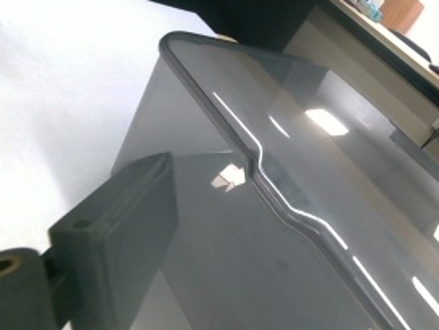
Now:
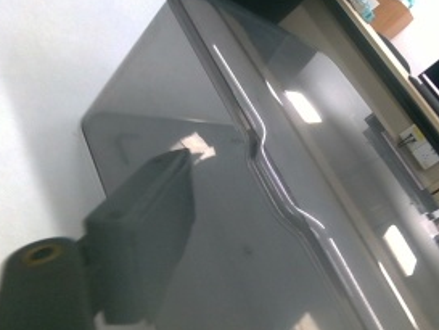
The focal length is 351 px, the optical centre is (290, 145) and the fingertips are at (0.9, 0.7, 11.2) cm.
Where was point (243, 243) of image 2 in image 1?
[276, 259]
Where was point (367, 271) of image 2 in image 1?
[389, 268]
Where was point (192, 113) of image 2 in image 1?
[214, 146]
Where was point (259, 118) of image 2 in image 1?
[256, 141]
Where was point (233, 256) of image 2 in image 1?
[270, 272]
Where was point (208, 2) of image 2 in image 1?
[201, 46]
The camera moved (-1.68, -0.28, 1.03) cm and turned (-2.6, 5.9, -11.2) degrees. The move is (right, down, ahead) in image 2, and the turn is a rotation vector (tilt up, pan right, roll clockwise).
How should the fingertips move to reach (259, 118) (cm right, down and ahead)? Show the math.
Match in image 1: (256, 141)
Lens distortion: small
Corrected for the turn = (256, 141) rotated by (2.6, -5.9, 11.2) degrees = (222, 115)
Parallax in x = 222 - 259 = -37 px
Pixels from centre = 222 - 290 = -68 px
Depth = (focal length × move right - pixels from centre × move ahead) / parallax = (351 × (-1.68) - (-68) × 1.03) / (-37) = (-589.68 - (-70.04)) / (-37) = -519.64 / (-37) = 14.0 cm
Right of the camera = (x - centre x) × depth / focal length = (259 - 290) × 14.0 / 351 = -1.2 cm
Down from the camera = (y - centre y) × depth / focal length = (118 - 145) × 14.0 / 351 = -1.1 cm
From the fingertips = (right, down, depth) - fingertips = (-1.2, -1.1, 14.0) - (0.9, 0.7, 11.2) = (-2.1, -1.8, 2.8) cm
Between the fingers? no
